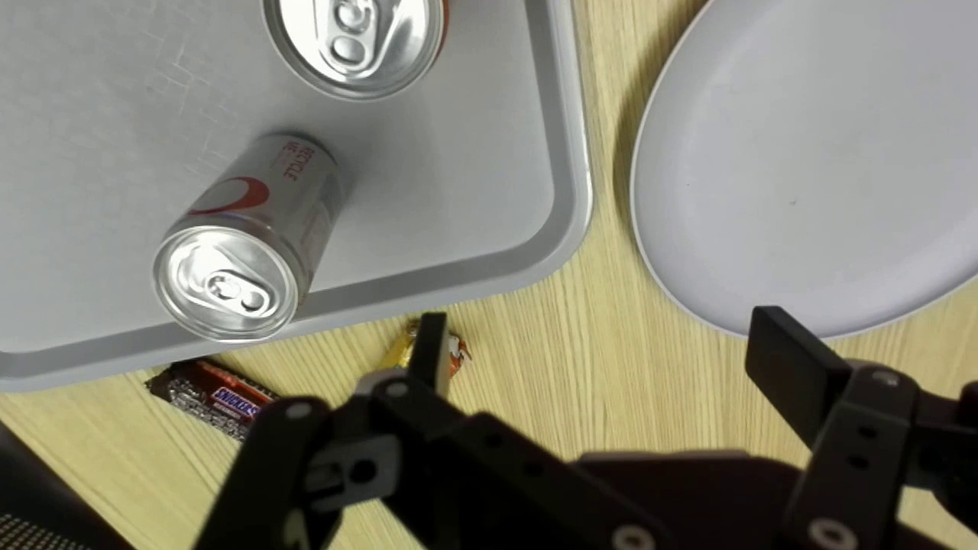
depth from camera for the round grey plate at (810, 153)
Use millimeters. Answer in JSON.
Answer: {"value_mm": 316}
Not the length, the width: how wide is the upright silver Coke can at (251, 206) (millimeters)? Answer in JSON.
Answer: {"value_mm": 56}
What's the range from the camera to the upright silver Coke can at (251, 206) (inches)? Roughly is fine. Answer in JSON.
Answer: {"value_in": 9}
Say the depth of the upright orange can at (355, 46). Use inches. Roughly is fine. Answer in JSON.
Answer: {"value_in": 7}
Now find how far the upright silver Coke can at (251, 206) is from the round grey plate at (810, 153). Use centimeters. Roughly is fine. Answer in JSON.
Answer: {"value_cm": 29}
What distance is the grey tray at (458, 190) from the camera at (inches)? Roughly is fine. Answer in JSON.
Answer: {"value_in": 12}
